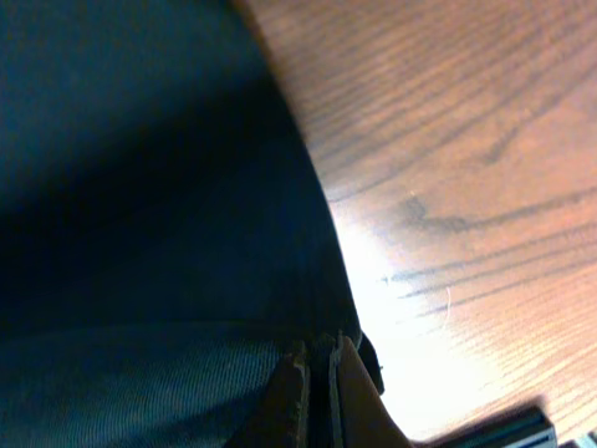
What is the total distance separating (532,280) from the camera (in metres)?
0.251

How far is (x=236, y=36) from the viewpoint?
0.178 metres

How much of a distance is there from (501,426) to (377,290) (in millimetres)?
168

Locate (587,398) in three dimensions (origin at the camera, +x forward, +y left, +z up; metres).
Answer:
(0.303, -0.228, -0.138)

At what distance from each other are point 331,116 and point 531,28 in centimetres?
10.8

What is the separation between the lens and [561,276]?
25.3 cm

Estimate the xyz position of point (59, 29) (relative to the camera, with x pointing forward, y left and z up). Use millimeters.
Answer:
(167, 96, 78)

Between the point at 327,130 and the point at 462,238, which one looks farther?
the point at 462,238

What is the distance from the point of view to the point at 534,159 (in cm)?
21.8

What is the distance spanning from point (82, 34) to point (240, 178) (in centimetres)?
8.7

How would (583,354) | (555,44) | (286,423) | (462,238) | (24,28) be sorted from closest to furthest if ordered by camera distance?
(286,423) → (24,28) → (555,44) → (462,238) → (583,354)

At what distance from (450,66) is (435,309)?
0.474 ft

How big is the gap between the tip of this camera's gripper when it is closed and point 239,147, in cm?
12.7

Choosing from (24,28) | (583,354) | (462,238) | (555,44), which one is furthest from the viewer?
(583,354)

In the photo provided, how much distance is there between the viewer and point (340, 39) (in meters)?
0.184

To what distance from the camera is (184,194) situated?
19.8 cm

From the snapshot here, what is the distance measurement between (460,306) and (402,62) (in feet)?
0.507

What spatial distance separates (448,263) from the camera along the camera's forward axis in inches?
9.42

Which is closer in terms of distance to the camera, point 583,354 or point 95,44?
point 95,44

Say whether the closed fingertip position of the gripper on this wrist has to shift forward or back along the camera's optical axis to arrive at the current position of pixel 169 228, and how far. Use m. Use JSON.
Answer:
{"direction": "forward", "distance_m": 0.106}

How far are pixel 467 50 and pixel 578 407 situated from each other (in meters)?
0.293

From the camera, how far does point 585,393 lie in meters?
0.300

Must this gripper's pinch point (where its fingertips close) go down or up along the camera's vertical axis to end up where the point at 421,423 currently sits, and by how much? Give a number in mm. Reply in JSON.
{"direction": "down", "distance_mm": 112}

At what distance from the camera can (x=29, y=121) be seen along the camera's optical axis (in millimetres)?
179

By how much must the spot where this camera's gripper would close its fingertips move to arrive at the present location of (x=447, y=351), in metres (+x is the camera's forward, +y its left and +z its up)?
(0.171, -0.095, -0.052)

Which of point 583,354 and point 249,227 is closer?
point 249,227

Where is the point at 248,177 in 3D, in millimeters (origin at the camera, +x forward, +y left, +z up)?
(200, 24, 23)
